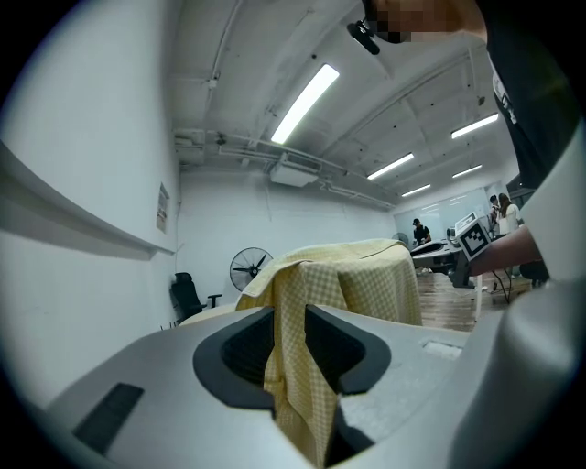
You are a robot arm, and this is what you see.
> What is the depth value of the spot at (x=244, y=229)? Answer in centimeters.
about 259.1 cm
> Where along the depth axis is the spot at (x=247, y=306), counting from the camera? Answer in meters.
about 0.165 m
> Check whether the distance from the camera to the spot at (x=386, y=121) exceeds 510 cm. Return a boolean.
false
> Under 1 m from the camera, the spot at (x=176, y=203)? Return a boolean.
false
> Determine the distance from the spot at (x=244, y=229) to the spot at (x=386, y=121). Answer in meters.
about 3.908 m
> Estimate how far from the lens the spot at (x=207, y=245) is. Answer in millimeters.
about 2173 mm
